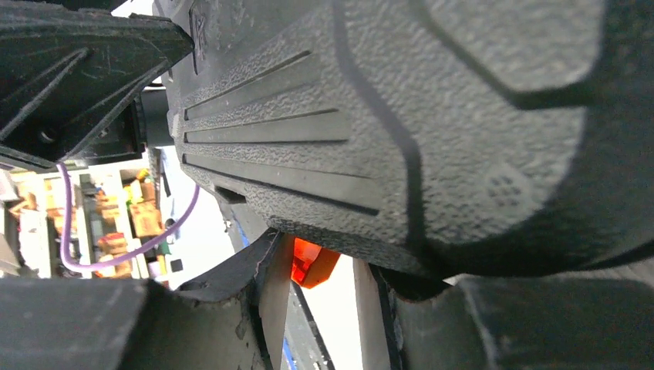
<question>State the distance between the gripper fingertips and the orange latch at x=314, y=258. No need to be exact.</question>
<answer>Approximately 2 centimeters.</answer>
